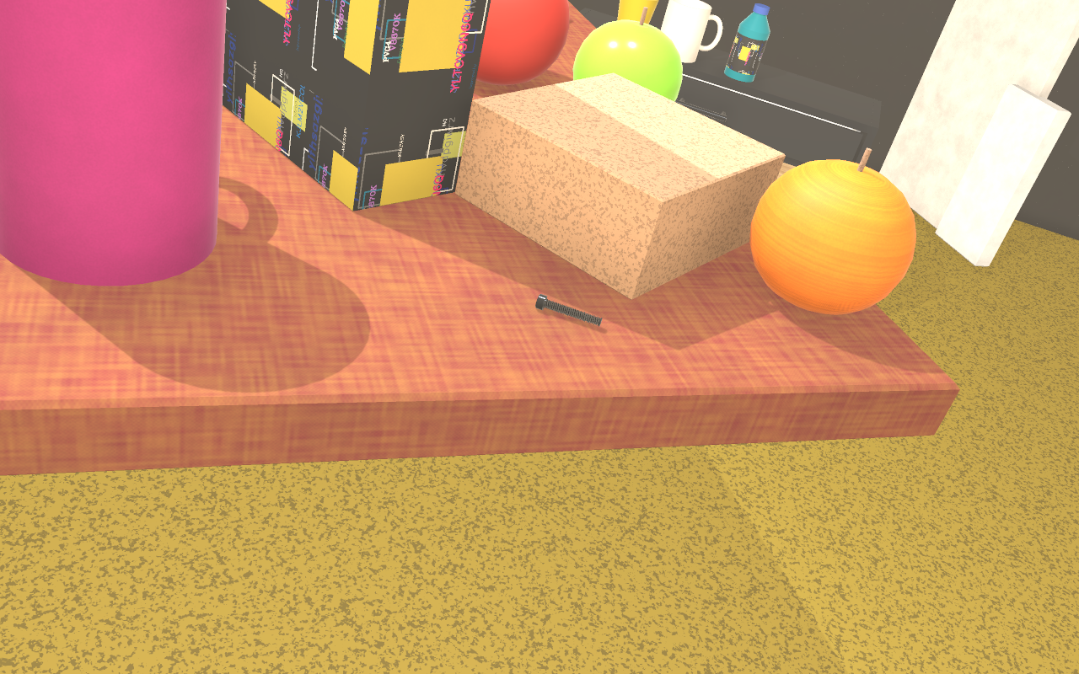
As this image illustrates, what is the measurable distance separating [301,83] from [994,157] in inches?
109.24

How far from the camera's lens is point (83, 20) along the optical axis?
294 mm

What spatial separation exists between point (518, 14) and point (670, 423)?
289 mm

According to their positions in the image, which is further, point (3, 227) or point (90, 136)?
point (3, 227)

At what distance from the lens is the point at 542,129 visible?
430 mm

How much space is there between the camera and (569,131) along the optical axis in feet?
1.426

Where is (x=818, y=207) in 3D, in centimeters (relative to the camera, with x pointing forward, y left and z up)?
(40.9, -11.8, 5.4)

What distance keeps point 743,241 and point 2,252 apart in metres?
0.328

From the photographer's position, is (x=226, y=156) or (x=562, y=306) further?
(x=226, y=156)

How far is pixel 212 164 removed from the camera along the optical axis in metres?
0.357

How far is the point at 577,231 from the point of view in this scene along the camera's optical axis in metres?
0.427

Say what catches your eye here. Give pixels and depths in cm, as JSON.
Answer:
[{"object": "bolt", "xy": [566, 310], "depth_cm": 39.5}]

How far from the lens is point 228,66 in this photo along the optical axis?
0.481 m

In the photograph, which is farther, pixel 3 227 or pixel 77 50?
pixel 3 227

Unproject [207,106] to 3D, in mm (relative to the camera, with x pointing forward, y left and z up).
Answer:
(339, 116, 80)

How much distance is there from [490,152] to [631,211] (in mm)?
80

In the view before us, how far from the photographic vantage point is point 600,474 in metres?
1.707

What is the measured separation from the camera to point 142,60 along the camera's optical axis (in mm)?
308
